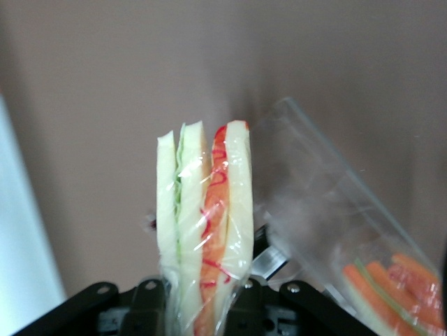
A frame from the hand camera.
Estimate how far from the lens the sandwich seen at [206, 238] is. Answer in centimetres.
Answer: Depth: 11.0 cm.
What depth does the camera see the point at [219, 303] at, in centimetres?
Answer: Its depth is about 10.2 cm.
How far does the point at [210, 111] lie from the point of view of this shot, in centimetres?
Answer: Somewhere near 36.5 cm.
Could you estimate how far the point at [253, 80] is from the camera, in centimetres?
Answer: Its depth is about 35.0 cm.
